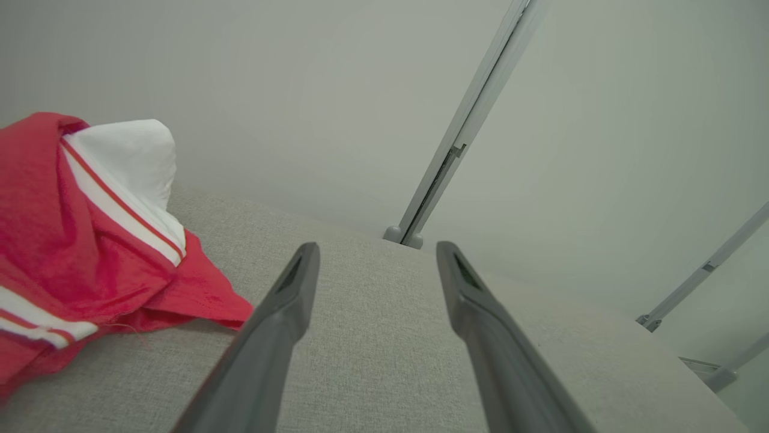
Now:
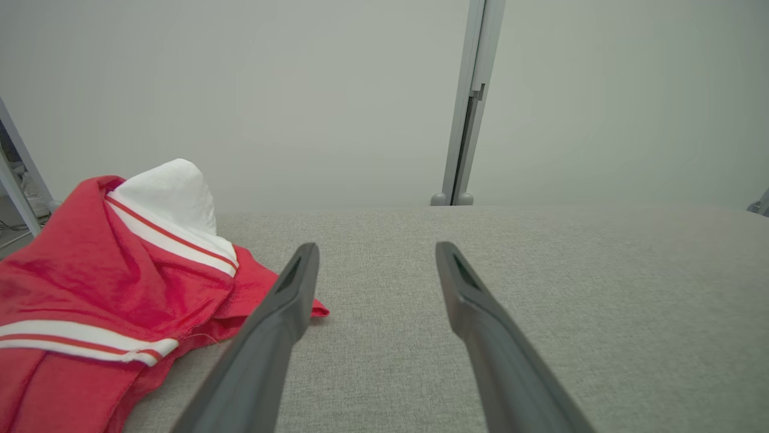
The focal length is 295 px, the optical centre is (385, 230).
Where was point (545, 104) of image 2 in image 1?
[509, 181]
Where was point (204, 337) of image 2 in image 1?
[125, 326]
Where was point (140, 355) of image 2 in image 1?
[51, 335]
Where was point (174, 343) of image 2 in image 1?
[93, 328]
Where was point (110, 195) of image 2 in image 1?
[67, 138]
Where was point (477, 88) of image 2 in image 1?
[458, 145]
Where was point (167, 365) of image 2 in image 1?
[75, 350]
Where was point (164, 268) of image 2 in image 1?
[104, 239]
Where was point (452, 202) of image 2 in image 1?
[403, 239]
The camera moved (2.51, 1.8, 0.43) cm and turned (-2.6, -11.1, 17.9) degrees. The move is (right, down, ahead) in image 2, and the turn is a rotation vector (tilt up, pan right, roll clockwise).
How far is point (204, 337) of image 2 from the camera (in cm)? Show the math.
In image 1: (125, 326)
Lens distortion: too large to triangulate
Depth ≈ 21.2 cm
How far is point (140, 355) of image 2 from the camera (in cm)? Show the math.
In image 1: (51, 335)
Lens distortion: too large to triangulate
Depth ≈ 16.0 cm
